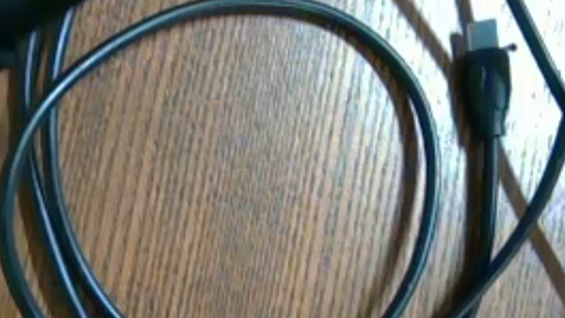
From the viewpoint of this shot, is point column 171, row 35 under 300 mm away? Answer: Yep.
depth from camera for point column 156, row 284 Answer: 151 mm.
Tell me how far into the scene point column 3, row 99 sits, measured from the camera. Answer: 148 mm.
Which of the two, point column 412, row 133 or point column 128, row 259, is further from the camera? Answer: Point column 412, row 133.
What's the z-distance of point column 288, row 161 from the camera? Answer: 164 mm.
